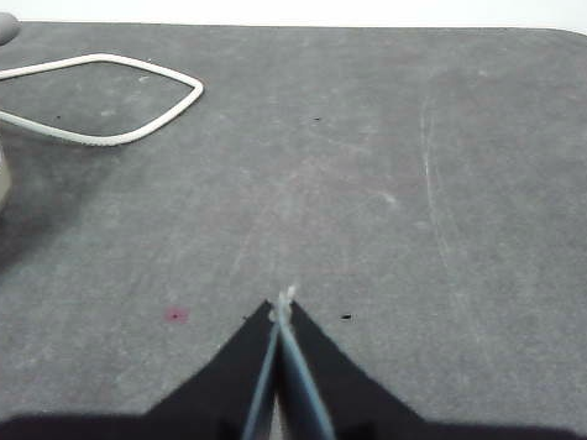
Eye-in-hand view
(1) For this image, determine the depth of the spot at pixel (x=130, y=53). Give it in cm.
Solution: 61.2 centimeters
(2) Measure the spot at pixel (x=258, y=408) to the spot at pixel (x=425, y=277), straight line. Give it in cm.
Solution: 24.0 centimeters
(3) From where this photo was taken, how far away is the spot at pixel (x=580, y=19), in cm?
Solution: 71.0 centimeters
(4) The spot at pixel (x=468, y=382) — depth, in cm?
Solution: 26.0 centimeters
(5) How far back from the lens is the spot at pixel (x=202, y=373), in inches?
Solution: 3.6 inches
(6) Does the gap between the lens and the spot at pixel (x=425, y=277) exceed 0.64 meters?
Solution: No
